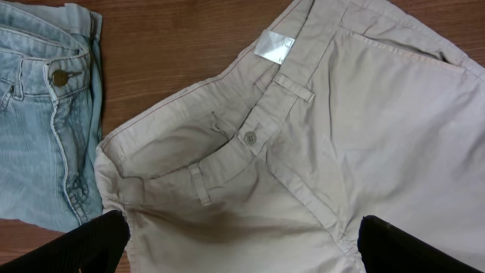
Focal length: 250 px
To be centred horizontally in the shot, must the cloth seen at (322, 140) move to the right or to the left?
Left.

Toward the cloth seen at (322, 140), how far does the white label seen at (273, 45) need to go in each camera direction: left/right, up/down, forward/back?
0.064 m to the right, 0.125 m down, 0.001 m back.

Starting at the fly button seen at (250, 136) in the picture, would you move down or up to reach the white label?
Up.

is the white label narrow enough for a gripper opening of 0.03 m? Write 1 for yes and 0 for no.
0

